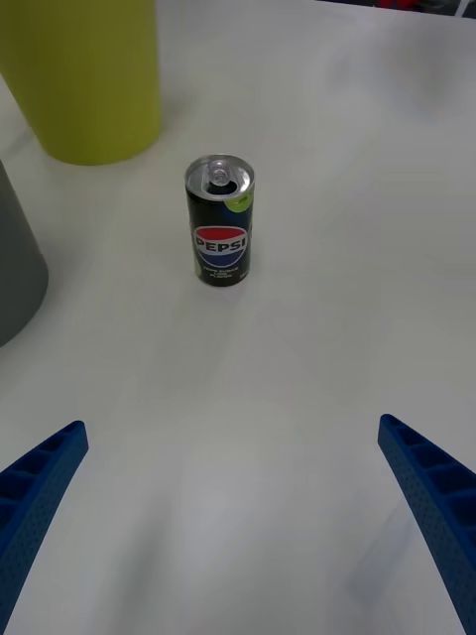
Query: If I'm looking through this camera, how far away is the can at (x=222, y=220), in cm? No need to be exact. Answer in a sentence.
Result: Relative to the camera, the can at (x=222, y=220) sits at a depth of 29 cm.
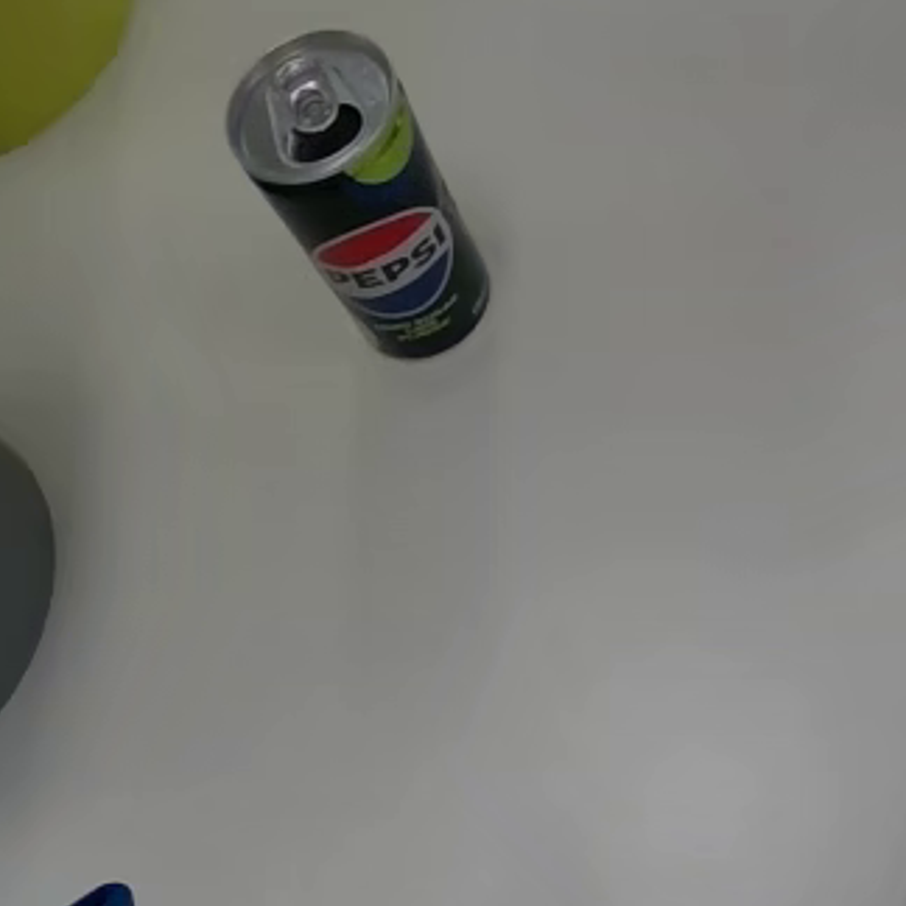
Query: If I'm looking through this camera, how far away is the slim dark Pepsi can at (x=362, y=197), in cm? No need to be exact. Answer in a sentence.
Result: Relative to the camera, the slim dark Pepsi can at (x=362, y=197) sits at a depth of 32 cm.
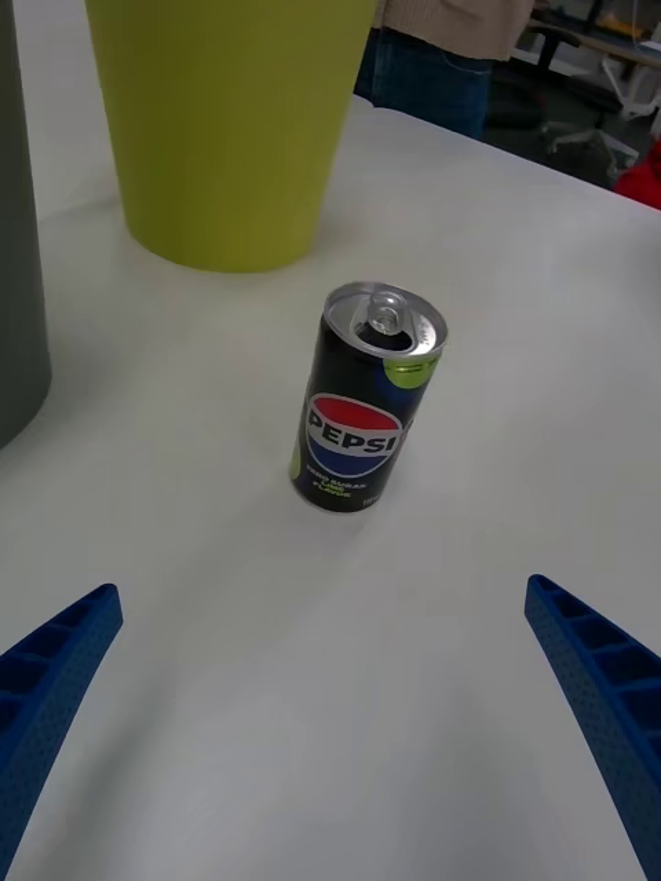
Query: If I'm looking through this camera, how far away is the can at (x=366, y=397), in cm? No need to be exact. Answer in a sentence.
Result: Relative to the camera, the can at (x=366, y=397) sits at a depth of 22 cm.
